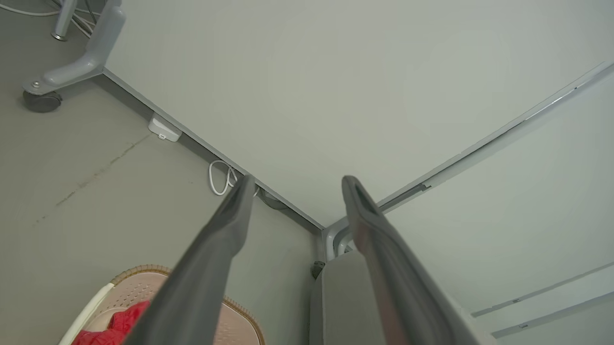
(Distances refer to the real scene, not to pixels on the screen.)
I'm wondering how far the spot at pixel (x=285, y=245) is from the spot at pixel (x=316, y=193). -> 22cm
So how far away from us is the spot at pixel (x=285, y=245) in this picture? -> 87cm
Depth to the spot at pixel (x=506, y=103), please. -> 66cm
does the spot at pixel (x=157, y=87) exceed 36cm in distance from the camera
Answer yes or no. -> yes
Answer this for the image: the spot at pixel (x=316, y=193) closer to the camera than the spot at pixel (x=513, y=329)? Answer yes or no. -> yes
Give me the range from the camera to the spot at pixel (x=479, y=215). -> 92cm
